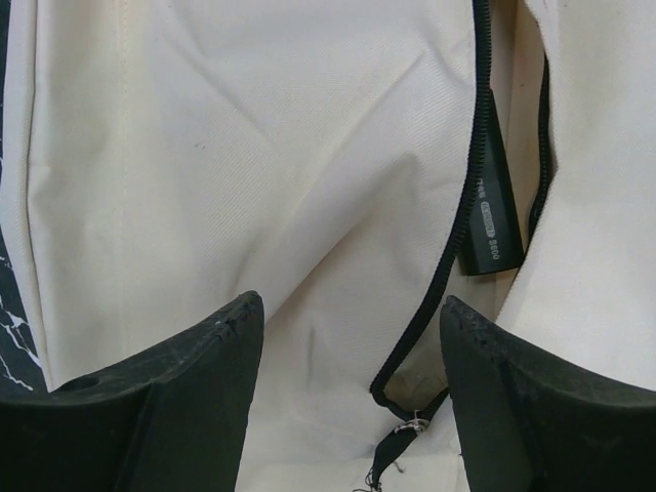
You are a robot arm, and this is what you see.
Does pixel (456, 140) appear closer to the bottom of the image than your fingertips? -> No.
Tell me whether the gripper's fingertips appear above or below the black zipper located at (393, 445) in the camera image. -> Above.
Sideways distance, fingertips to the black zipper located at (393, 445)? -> Right 1.8 centimeters.
